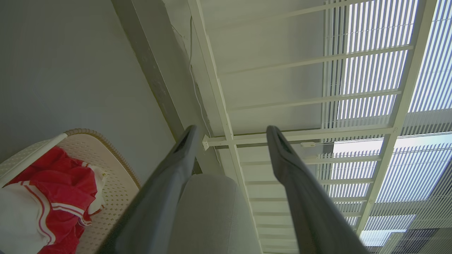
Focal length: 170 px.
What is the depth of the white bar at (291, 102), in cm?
77.8
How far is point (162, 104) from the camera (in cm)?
77.4
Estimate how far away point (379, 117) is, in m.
0.865
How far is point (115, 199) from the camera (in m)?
0.456
